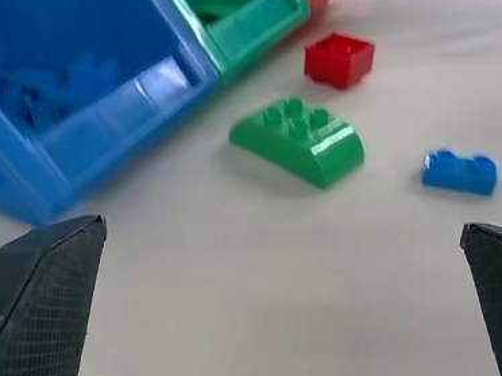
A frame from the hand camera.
If I poke the left side of the green brick at pixel (x=305, y=140), as seen in the image, does it move closer to the small blue block at pixel (x=445, y=171)?
Yes.

Along the image's horizontal, which way should someone push the green brick at pixel (x=305, y=140) to move it toward the small blue block at pixel (x=445, y=171), right or left?
Right.

